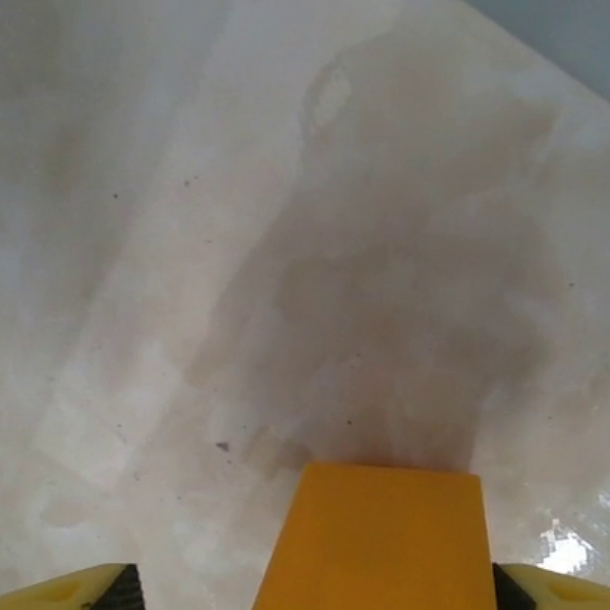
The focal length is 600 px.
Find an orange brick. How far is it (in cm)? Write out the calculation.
Position in the image: (379, 574)
Opposite edges: (258, 594), (492, 594)
Apparent size = 492 - 258 = 234 px
True size ~ 3.2 cm
Distance = focal length * true size / apparent size = 600 * 3.2 / 234 = 8.2 cm
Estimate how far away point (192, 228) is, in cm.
10.3
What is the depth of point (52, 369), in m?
0.120
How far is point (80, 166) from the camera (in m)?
0.102
